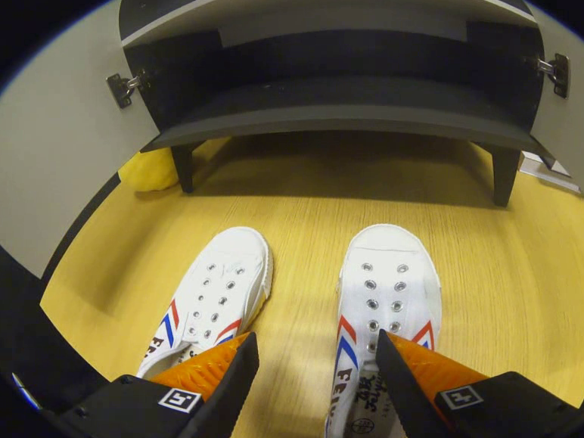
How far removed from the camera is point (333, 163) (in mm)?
328

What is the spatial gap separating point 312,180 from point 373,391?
270mm

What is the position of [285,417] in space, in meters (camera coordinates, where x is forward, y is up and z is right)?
(0.125, -0.172, -0.011)

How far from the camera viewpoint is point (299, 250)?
9.34 inches

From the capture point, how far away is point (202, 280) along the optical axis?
0.188m

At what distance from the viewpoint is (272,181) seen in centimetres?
32.3

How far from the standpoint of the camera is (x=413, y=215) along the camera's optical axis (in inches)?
9.49

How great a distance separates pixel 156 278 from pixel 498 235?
1.327 ft

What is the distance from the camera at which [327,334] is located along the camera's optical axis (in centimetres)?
17.3

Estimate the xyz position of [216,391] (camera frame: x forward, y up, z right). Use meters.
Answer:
(0.074, -0.081, -0.035)

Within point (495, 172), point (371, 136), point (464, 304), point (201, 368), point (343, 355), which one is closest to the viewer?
point (201, 368)

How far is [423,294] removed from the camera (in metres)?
0.148

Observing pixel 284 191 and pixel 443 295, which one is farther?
pixel 284 191

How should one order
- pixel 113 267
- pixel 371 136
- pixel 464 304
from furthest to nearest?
pixel 371 136 > pixel 113 267 > pixel 464 304

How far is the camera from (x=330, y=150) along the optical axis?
35.3cm

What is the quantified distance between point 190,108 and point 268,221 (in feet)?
0.846

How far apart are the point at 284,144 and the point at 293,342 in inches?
13.25

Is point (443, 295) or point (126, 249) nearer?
point (443, 295)

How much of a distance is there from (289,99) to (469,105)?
0.734ft

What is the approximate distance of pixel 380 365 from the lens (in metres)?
0.112

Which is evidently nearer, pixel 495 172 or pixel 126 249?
pixel 495 172

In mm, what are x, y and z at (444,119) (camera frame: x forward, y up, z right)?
(174, 109, 137)

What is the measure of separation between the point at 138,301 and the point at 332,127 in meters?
0.301
